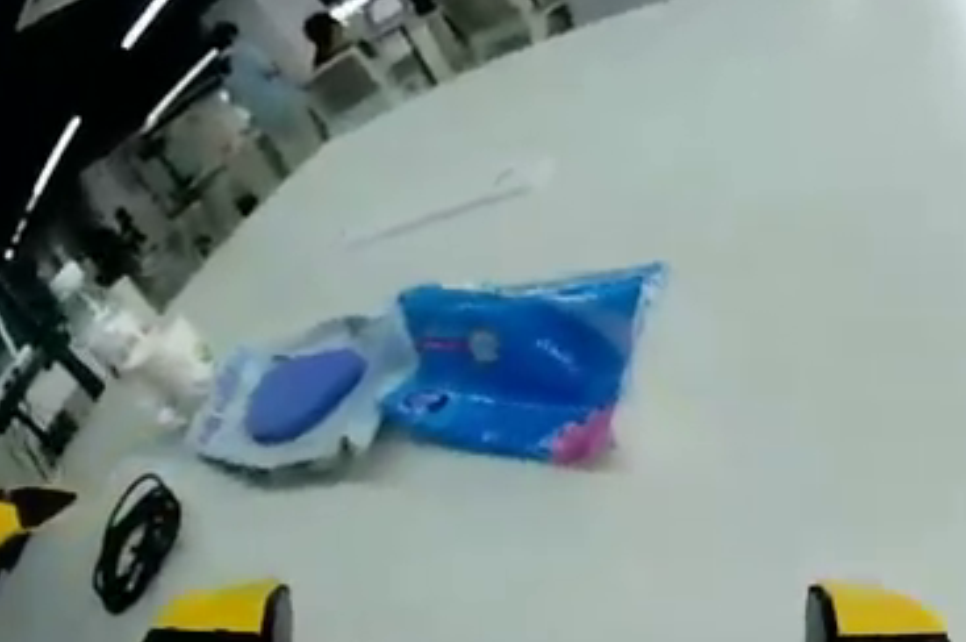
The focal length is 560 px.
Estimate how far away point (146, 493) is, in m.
0.371
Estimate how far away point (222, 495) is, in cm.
31.3
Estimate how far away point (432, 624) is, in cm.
18.6
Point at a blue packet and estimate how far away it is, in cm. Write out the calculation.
Location: (519, 377)
Endpoints: (507, 453), (530, 286)
Apparent size = sqrt((530 - 507)**2 + (453 - 286)**2) = 169 px
Physical size ~ 7.5 cm
Distance from the camera = focal length * physical size / apparent size = 560 * 7.5 / 169 = 24.9 cm
